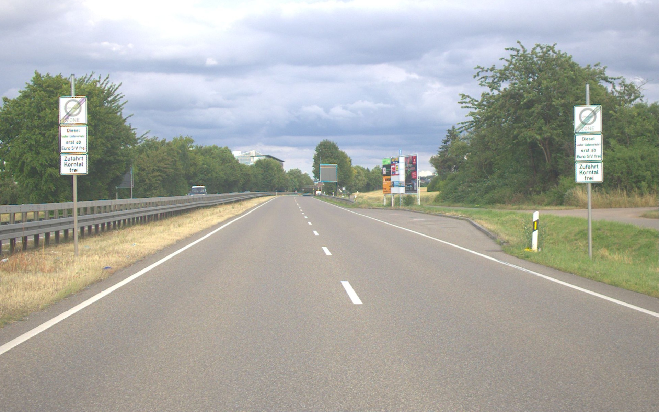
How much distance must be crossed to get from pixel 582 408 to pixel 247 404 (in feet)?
7.78

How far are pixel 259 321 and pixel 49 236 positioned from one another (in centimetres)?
1748

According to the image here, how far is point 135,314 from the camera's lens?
14.3 metres

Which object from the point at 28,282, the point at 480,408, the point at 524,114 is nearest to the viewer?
the point at 480,408

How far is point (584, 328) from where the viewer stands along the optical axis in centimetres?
1322

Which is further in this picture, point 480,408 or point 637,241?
point 637,241

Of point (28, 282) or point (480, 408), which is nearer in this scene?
point (480, 408)

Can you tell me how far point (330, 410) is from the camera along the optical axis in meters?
8.19

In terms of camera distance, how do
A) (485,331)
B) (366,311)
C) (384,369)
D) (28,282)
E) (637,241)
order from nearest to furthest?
1. (384,369)
2. (485,331)
3. (366,311)
4. (28,282)
5. (637,241)

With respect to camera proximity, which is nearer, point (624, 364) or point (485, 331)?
point (624, 364)

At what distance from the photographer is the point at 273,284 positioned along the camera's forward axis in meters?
18.8

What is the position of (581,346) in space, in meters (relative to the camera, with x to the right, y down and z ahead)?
(2.53, 1.43, 11.70)

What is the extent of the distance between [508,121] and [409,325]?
2256 inches

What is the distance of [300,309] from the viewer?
597 inches

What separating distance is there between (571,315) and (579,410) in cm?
643

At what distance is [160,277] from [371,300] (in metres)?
5.10

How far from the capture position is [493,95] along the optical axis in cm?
7044

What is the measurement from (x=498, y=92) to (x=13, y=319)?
62.2m

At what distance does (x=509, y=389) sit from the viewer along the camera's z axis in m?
9.18

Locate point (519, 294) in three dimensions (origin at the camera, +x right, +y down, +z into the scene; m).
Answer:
(2.85, 1.36, 17.44)

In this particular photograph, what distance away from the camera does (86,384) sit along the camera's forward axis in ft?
30.0

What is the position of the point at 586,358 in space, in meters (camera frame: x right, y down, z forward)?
(2.38, 1.43, 10.79)

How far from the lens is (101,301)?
1585 centimetres
